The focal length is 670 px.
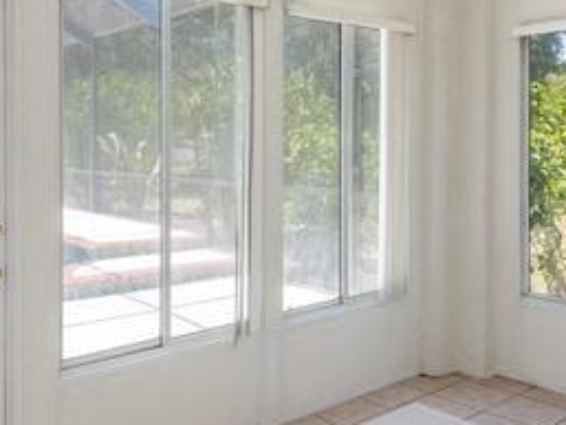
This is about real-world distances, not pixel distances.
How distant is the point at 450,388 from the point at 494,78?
6.24 ft

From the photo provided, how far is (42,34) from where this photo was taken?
260 cm

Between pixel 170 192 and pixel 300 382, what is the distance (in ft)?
4.23

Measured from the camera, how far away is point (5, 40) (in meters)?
2.54

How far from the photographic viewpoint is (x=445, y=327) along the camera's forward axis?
4343 millimetres

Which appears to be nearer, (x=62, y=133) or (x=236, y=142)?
(x=62, y=133)

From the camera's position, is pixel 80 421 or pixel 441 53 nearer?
pixel 80 421

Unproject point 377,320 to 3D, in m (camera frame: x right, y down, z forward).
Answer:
(0.57, 0.62, 4.05)

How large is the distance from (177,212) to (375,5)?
5.55ft

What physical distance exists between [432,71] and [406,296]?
1.41 meters

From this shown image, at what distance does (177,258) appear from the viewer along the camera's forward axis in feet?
10.4

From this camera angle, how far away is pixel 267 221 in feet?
11.2

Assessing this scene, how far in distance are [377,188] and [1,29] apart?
2281mm

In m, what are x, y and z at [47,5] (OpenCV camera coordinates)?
(-0.92, -0.81, 2.60)

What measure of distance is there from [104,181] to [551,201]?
259cm

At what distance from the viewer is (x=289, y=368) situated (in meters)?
3.61

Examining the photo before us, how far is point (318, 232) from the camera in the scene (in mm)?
3771

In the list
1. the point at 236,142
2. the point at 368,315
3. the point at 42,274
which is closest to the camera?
the point at 42,274

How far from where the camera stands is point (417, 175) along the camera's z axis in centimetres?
416

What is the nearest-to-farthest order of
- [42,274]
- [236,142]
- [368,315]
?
[42,274]
[236,142]
[368,315]

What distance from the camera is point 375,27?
3.80 m

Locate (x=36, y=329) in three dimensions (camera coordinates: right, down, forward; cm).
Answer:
(-95, 44, 270)

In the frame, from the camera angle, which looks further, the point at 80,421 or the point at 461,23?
the point at 461,23
